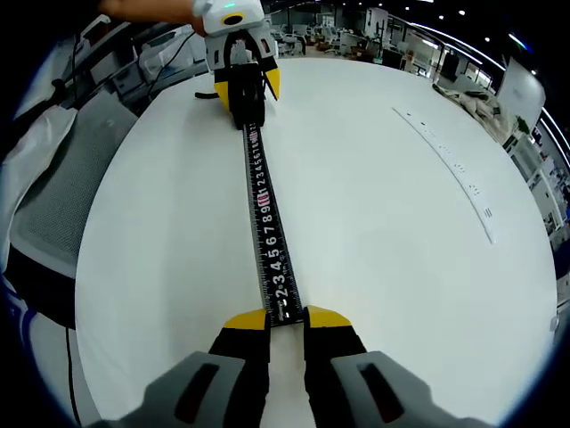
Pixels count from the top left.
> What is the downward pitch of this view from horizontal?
59°.
